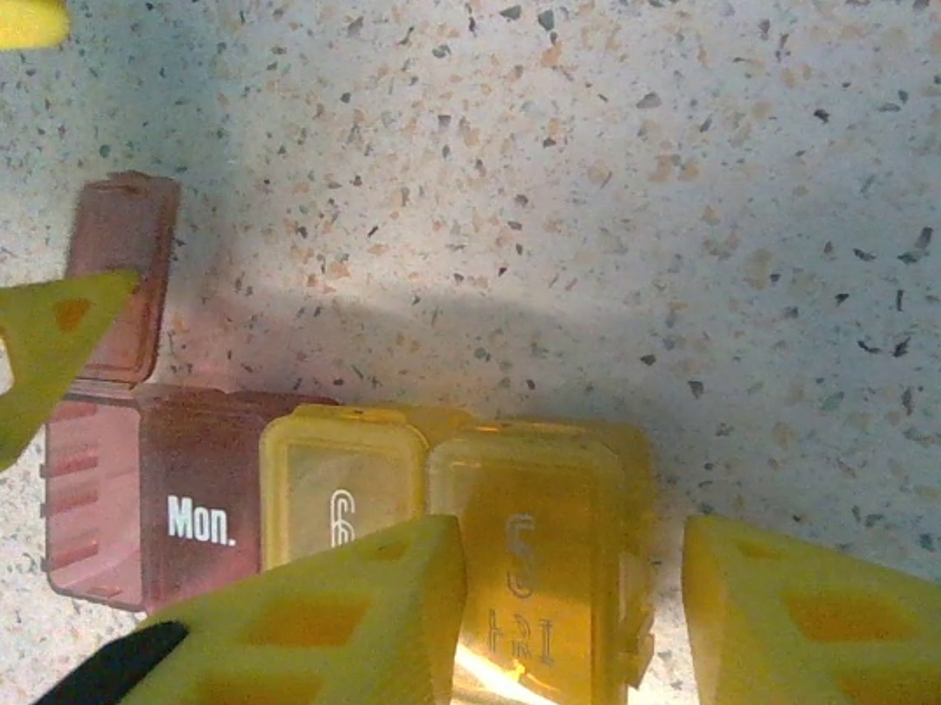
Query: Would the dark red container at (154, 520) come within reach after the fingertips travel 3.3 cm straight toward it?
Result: no
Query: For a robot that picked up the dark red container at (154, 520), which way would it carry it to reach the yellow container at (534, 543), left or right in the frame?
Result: right
